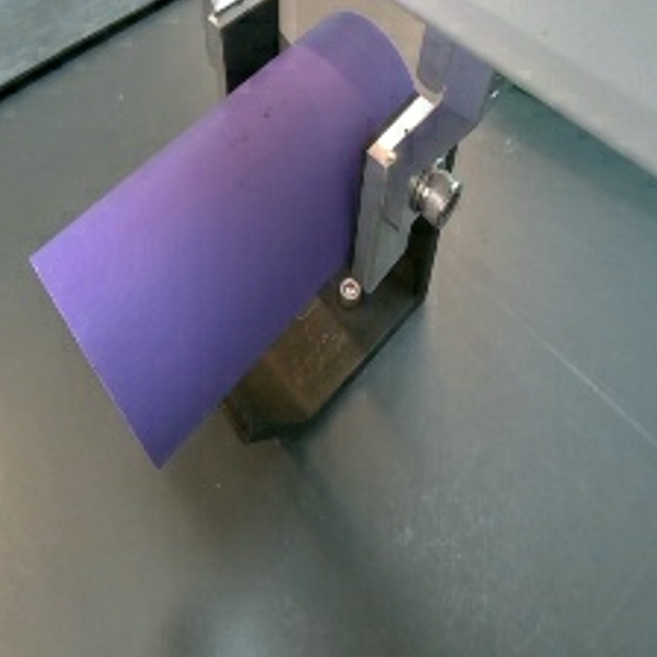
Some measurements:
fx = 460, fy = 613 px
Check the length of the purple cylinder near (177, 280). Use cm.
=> 9.9 cm
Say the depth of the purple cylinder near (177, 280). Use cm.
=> 10.9 cm
